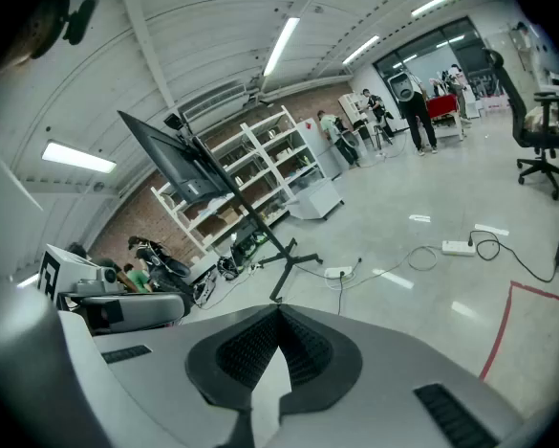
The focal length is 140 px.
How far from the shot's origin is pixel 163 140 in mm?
683

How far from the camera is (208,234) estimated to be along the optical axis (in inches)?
116.37

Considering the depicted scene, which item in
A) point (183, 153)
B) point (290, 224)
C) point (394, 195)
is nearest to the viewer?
point (183, 153)

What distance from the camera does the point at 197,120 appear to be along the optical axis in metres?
2.17

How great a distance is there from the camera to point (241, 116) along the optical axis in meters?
2.93

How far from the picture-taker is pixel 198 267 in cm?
302.2

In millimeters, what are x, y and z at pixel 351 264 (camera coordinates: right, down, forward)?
(571, 320, 1054)

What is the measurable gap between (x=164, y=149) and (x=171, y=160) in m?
0.09

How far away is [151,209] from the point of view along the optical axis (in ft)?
8.37

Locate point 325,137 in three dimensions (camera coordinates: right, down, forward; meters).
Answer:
(1.117, -2.141, 3.207)

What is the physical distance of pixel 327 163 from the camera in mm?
3179

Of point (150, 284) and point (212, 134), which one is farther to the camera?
point (212, 134)

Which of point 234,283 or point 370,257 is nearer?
point 370,257

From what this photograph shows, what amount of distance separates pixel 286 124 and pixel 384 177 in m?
2.33

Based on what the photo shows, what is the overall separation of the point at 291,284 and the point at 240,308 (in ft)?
2.15

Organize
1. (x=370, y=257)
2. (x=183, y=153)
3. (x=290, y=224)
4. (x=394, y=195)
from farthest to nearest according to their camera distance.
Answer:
(x=290, y=224)
(x=394, y=195)
(x=370, y=257)
(x=183, y=153)

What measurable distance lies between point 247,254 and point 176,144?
186.7 centimetres

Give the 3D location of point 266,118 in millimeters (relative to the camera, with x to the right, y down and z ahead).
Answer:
(-330, -2585, 3122)

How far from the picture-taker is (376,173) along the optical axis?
2.16 meters

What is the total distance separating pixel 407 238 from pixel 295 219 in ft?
6.14

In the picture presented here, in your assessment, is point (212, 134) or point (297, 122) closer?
point (212, 134)

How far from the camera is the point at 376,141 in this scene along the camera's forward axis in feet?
10.95

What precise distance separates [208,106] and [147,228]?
2763mm
